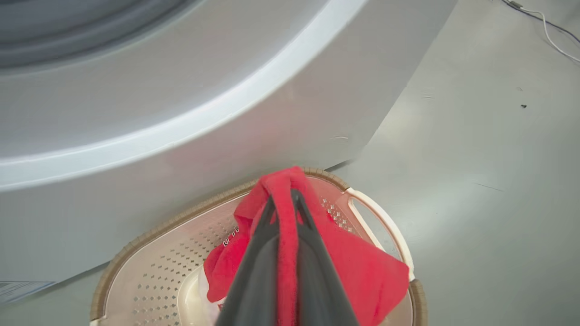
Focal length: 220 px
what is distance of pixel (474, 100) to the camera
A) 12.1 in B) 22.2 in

B

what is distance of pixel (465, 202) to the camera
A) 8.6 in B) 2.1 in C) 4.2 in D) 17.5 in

D

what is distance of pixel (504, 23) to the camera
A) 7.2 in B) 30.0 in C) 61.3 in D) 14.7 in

B

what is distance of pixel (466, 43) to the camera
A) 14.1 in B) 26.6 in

B

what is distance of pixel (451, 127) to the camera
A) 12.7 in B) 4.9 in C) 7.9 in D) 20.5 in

D

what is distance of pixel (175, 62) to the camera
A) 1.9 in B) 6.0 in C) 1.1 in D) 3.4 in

B

